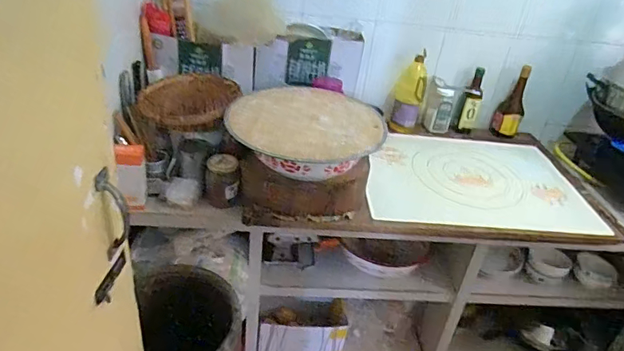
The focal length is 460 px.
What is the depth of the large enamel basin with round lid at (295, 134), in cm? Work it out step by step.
Edges: (224, 114), (379, 149)
Physical size ≈ 41.5 cm
Size in pixels = √((379 - 224)² + (149 - 114)²) = 159 px
Depth = focal length · physical size / size in pixels = 460 · 41.5 / 159 = 120.1 cm
